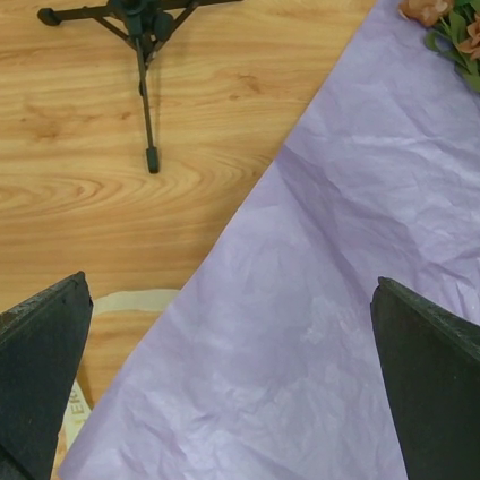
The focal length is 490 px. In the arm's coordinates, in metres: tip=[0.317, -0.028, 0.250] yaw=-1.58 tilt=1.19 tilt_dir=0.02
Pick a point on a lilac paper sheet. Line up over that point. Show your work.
Lilac paper sheet: at (241, 410)
Going straight down, the gripper lands at: (246, 337)
Error right in the picture ~ -0.003 m
Error up in the picture ~ -0.045 m
Picture right, in the arm's axes = (cos(yaw), sin(yaw)) = (cos(-1.58), sin(-1.58)) = (-0.009, -1.000)
Picture up, in the arm's axes = (-sin(yaw), cos(yaw)) = (1.000, -0.009)
Move = error right * picture right + error up * picture up = -0.003 * (-0.009, -1.000) + (-0.045) * (1.000, -0.009) = (-0.045, 0.003) m
Goal = tip + move = (0.317, -0.028) + (-0.045, 0.003) = (0.272, -0.025) m
Distance to move = sqrt((-0.045)**2 + 0.003**2) = 0.045 m
Already lined up (within 0.02 m)? 0.045 >= 0.02, so no
